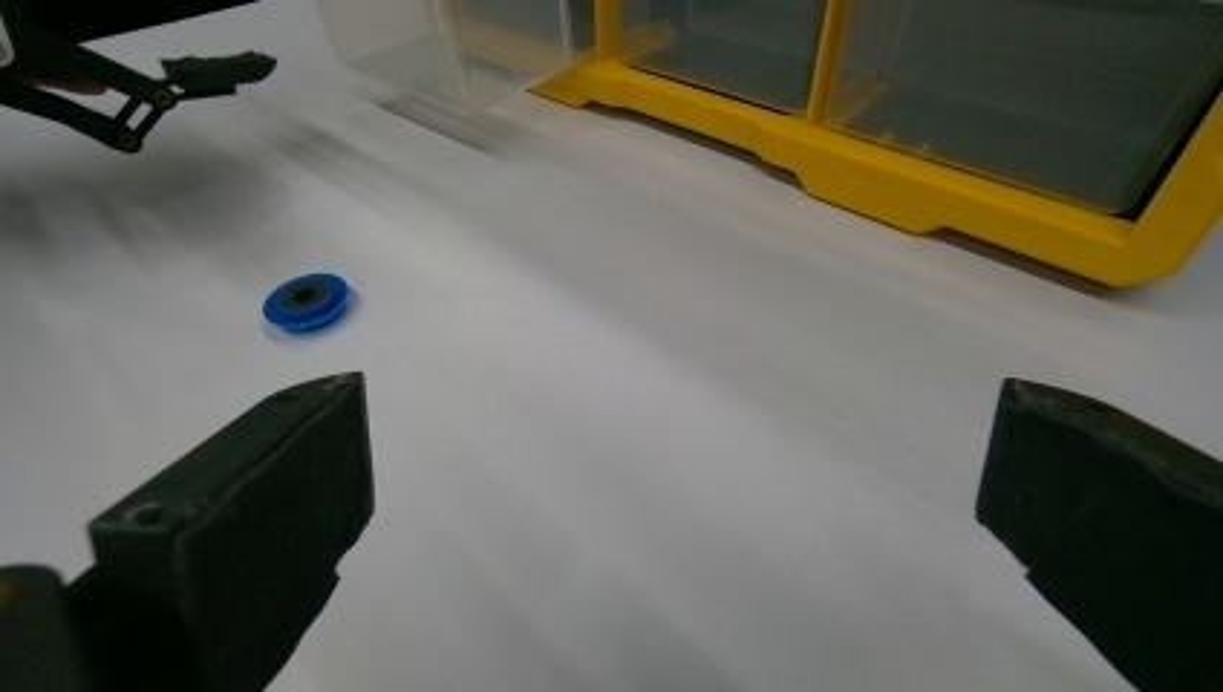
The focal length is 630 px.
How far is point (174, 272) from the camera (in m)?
0.247
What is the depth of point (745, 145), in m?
0.281
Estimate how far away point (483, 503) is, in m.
0.169
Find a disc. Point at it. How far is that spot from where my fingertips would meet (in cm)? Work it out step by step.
Where the fingertips would meet: at (659, 393), depth ≈ 11.2 cm
Disc: at (307, 304), depth ≈ 21.9 cm
Forward = object depth - fingertip depth = 21.9 - 11.2 = 10.7 cm
Right of the fingertips ≈ -11.5 cm
Down from the fingertips ≈ -2.4 cm
Total distance = √(forward² + right² + down²) = √(10.7² + (-11.5)² + (-2.4)²) = 15.9 cm
